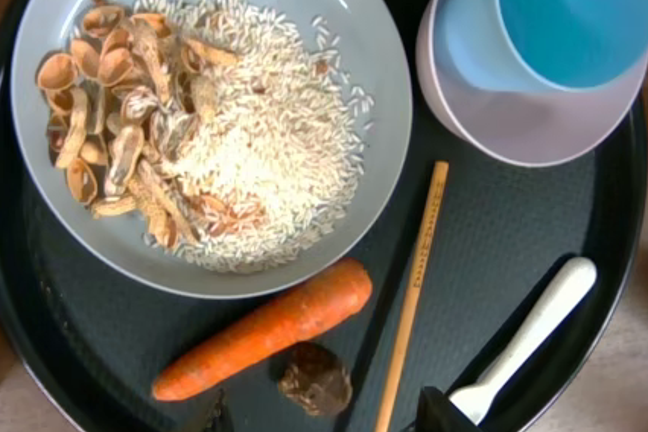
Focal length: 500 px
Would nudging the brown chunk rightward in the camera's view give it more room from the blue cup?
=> no
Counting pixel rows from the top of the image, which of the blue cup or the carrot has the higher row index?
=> the carrot
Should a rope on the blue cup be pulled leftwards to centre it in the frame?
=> yes
